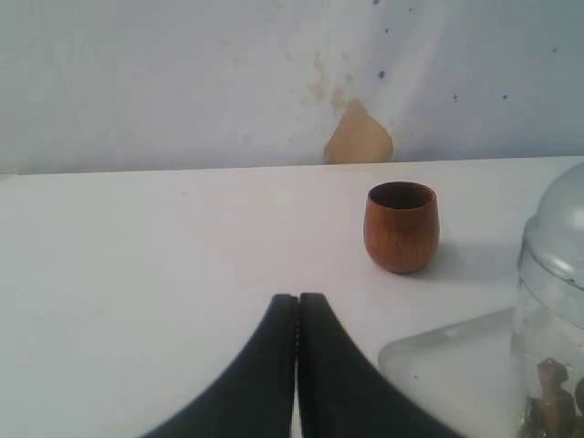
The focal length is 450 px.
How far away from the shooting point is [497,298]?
406 mm

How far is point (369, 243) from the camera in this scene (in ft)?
1.462

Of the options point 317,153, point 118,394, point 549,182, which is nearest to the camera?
point 118,394

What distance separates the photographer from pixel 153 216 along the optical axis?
586 millimetres

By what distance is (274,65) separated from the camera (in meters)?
0.640

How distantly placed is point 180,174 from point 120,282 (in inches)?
10.51

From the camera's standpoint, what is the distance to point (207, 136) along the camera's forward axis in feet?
2.337

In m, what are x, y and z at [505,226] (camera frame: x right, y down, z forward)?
(0.240, 0.031, 0.506)

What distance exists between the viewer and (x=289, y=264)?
18.74 inches

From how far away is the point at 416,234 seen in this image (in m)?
0.413

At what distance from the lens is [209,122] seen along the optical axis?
2.291 ft

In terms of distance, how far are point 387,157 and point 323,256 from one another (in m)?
0.288

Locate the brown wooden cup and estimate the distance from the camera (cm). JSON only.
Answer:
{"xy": [401, 226], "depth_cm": 41.2}

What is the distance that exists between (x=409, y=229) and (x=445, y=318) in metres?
0.082

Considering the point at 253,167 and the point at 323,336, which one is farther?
the point at 253,167

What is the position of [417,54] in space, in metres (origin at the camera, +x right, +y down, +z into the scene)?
(0.174, -0.198, 0.619)

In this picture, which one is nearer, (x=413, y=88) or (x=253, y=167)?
(x=413, y=88)

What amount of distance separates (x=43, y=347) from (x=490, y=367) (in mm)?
376

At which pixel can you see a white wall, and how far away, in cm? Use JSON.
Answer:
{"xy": [182, 81], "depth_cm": 66.1}
